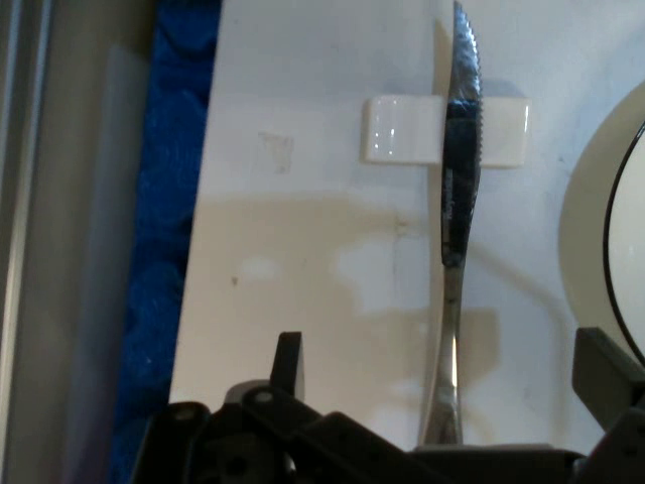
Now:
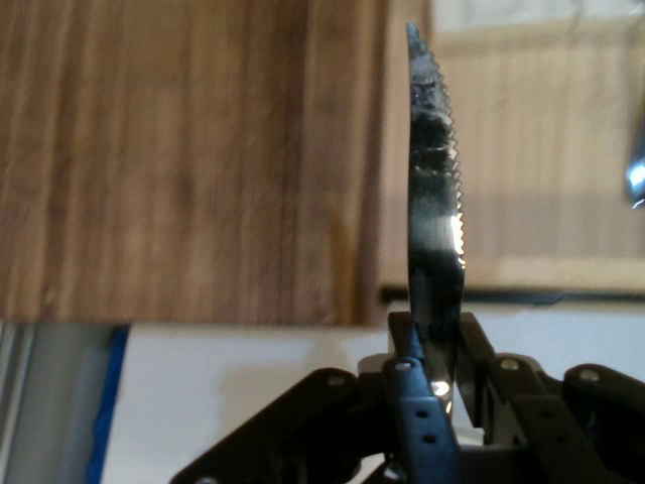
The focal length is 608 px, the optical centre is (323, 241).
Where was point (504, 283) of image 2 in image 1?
out of view
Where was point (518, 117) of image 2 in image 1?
out of view
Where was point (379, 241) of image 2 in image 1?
out of view
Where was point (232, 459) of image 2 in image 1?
on the gripper
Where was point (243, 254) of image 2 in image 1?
out of view
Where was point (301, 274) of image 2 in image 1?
out of view
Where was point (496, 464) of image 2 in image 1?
on the gripper
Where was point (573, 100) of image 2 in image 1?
out of view
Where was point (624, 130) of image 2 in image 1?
out of view
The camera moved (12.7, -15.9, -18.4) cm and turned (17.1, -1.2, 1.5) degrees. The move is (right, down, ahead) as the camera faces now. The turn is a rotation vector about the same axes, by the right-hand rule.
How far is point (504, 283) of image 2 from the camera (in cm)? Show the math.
Match in image 1: out of view, so can't triangulate
Depth by eye ≈ 37.6 cm
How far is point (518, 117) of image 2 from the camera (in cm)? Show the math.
Match in image 1: out of view, so can't triangulate
Depth by eye ≈ 46.9 cm
